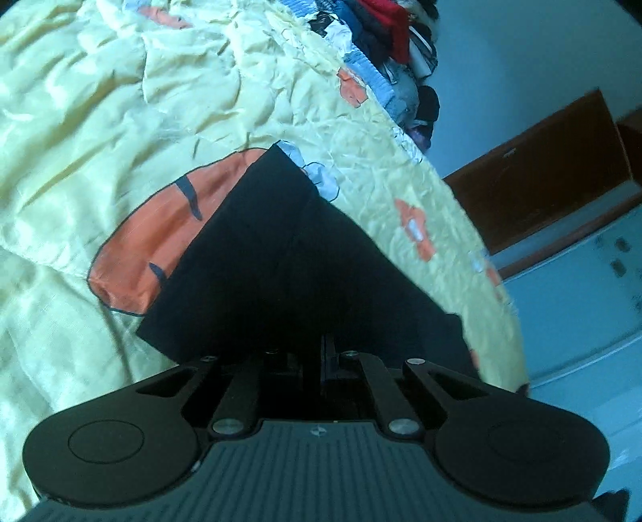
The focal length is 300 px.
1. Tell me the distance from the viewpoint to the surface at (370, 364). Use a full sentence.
The surface at (370, 364) has a depth from the camera of 9.2 cm.
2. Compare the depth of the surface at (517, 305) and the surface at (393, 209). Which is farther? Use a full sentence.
Of the surface at (517, 305) and the surface at (393, 209), the one farther from the camera is the surface at (517, 305).
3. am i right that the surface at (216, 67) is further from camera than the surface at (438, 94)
No.
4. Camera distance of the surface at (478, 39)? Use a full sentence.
The z-distance from the camera to the surface at (478, 39) is 156.3 cm.
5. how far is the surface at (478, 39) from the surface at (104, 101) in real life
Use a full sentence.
As the crow flies, the surface at (104, 101) to the surface at (478, 39) is 261.8 cm.
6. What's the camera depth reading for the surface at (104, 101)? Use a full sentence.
In this image, the depth of the surface at (104, 101) is roughly 13.4 cm.
